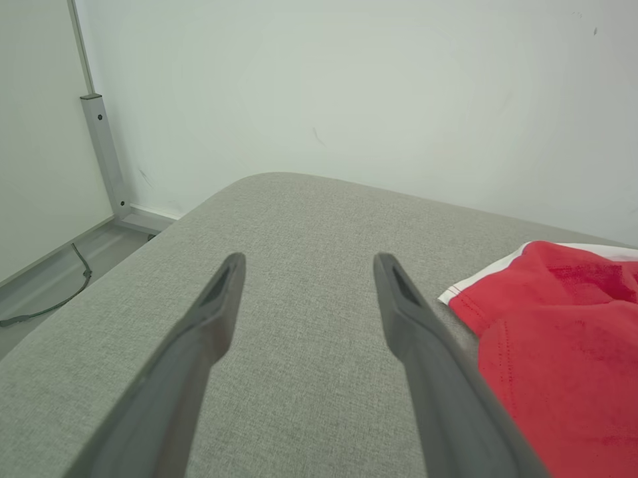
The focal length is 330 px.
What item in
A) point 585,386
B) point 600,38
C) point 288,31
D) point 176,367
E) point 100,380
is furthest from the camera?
point 288,31

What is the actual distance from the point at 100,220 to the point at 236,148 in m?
0.391

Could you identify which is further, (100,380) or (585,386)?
(100,380)

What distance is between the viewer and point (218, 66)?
1.944 feet

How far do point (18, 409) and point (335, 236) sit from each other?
270 mm

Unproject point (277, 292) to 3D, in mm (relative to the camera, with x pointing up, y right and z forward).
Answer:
(-43, -34, 263)

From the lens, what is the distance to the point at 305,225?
351 millimetres

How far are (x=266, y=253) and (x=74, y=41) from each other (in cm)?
64.1

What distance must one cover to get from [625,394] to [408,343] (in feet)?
0.567

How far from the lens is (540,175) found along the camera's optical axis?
53.9 centimetres

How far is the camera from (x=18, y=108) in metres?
0.521

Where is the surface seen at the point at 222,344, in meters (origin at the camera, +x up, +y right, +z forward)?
(-0.028, -0.026, 0.086)

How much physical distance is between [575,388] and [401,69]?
48.8 cm

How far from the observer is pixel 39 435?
0.177 meters

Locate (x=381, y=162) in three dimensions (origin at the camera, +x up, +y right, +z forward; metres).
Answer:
(0.140, 0.114, 0.602)

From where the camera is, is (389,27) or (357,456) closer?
(357,456)

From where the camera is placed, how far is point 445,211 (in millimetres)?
410

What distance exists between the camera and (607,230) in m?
0.553

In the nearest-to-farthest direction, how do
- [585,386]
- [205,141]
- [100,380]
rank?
[585,386]
[100,380]
[205,141]

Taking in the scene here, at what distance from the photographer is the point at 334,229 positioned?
346mm

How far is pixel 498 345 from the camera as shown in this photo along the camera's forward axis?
0.202 meters

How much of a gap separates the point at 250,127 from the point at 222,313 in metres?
0.615

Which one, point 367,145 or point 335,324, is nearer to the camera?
point 335,324
